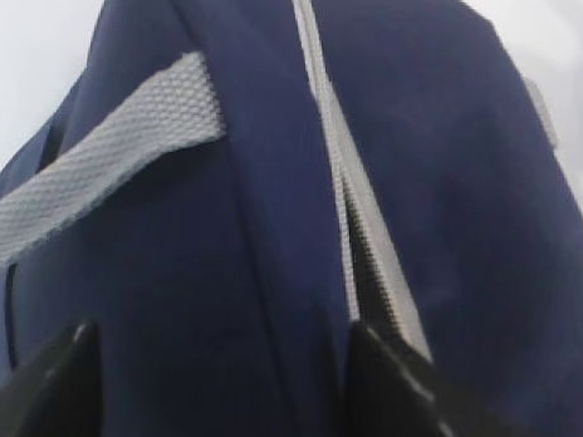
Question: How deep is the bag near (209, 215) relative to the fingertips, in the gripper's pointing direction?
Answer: 9 mm

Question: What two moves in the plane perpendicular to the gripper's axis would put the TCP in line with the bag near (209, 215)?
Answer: 3 mm left, then 28 mm up

